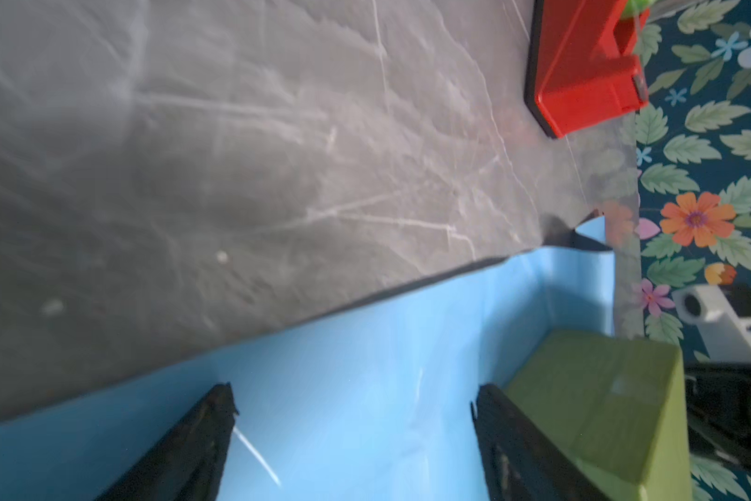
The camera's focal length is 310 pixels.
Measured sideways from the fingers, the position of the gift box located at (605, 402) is 12.7 cm to the right.
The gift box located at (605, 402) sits 15.8 cm from the camera.
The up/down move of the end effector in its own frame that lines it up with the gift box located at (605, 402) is 5.9 cm down.
